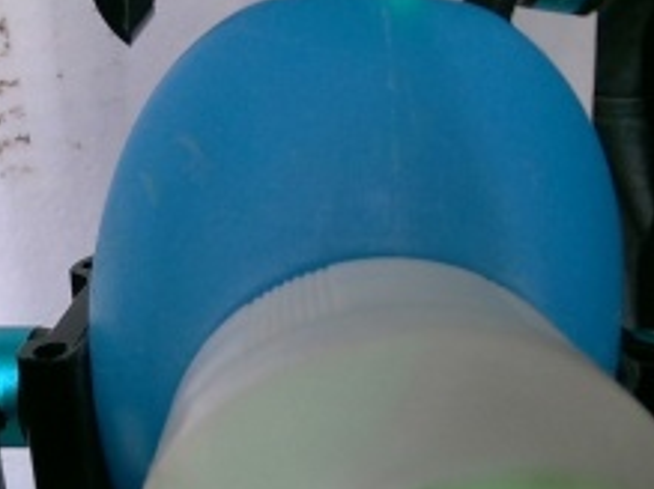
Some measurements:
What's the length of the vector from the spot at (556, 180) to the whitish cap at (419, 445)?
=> About 2.1 inches.
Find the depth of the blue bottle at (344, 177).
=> Depth: 3.4 inches.
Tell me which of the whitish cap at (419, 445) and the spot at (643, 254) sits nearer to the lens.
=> Pretty sure it's the whitish cap at (419, 445).
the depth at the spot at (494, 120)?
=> 3.7 inches, roughly.
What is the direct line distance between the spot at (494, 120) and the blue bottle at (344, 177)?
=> roughly 0.9 inches
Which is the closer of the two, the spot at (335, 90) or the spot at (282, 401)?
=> The spot at (282, 401) is closer.
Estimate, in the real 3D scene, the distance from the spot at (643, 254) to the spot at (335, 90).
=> Roughly 13.4 inches.
